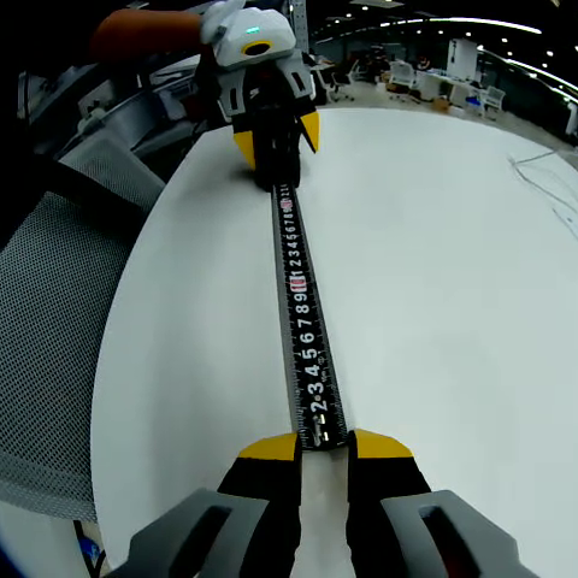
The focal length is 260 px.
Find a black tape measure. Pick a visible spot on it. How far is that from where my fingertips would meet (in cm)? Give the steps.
Where the fingertips would meet: at (333, 422), depth ≈ 12.5 cm
Black tape measure: at (311, 372), depth ≈ 13.5 cm
Forward = object depth - fingertip depth = 13.5 - 12.5 = 1.0 cm
Right of the fingertips ≈ -1.2 cm
Down from the fingertips ≈ -2.6 cm
Straight-line distance = √(forward² + right² + down²) = √(1.0² + (-1.2)² + (-2.6)²) = 3.0 cm
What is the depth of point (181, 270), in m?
0.19
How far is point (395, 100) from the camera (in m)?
2.90
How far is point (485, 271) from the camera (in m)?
0.18
